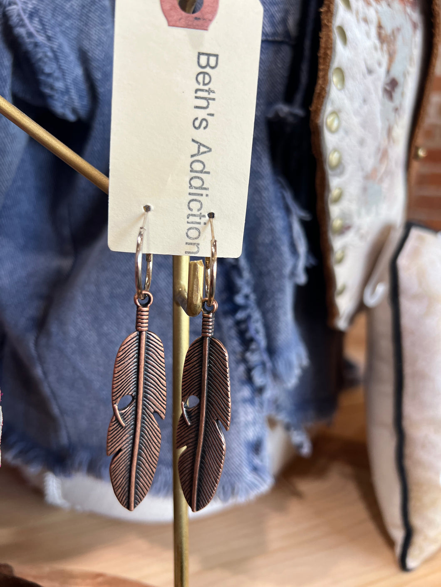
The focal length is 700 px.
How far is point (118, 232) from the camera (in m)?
0.16
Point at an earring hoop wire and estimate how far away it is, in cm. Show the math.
Pixel: (139, 261)
Opposite edges: (142, 298), (144, 207)
Size in pixels = √((144 - 142)² + (298 - 207)²) = 91 px
Real size ≈ 2.0 cm
Distance = focal length · real size / size in pixels = 700 · 2.0 / 91 = 15.4 cm
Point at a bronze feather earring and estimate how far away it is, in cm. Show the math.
Pixel: (140, 394)
Opposite edges: (130, 509), (147, 206)
Size in pixels = √((147 - 130)² + (509 - 206)²) = 303 px
Real size ≈ 6.7 cm
Distance = focal length · real size / size in pixels = 700 · 6.7 / 303 = 15.5 cm
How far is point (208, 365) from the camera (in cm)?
15.4
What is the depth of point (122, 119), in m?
0.15
